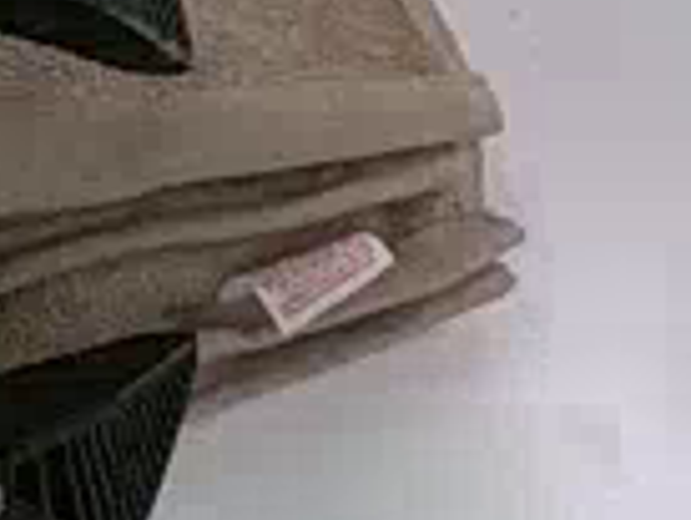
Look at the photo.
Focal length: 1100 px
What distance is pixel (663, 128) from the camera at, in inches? 12.1in
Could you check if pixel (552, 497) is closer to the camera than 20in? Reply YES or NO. YES
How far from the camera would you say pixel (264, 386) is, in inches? 9.2in
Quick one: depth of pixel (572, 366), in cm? 26.6cm
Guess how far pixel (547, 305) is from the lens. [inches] 10.6in
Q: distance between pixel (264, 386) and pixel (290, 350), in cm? 1.0cm
